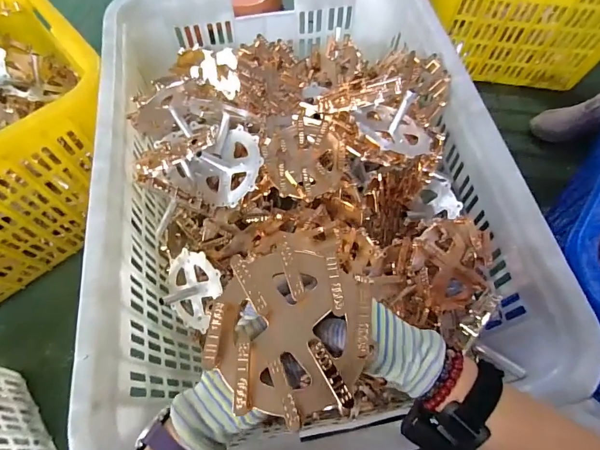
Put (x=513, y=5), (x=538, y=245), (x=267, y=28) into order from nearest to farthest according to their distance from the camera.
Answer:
(x=538, y=245) → (x=267, y=28) → (x=513, y=5)

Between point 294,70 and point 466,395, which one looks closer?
point 466,395

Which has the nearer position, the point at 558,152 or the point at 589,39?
the point at 589,39

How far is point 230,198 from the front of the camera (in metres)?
0.60

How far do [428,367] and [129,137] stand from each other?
549mm

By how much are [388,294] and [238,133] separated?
34.5 cm

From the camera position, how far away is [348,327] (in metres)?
0.30

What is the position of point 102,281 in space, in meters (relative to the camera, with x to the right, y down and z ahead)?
(-0.243, 0.069, 0.461)

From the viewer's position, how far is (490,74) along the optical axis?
1.10 meters

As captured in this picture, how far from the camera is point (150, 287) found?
60.6 centimetres

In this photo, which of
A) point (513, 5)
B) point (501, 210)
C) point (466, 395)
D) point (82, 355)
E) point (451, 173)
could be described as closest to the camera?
point (466, 395)

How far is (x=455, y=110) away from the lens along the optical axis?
0.61m

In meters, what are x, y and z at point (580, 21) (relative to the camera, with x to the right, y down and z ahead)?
(0.668, -0.482, 0.893)

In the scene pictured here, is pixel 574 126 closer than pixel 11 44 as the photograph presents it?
No

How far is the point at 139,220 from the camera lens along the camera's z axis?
613 millimetres

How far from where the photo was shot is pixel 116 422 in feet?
1.36

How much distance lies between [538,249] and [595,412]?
189 mm

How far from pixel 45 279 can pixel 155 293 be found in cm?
46.1

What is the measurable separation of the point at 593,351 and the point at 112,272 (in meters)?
0.58

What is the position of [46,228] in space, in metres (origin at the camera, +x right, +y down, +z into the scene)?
(-0.524, 0.006, 0.777)

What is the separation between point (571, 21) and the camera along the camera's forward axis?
0.90 meters

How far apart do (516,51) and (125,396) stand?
1179 millimetres

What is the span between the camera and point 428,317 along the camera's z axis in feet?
1.82
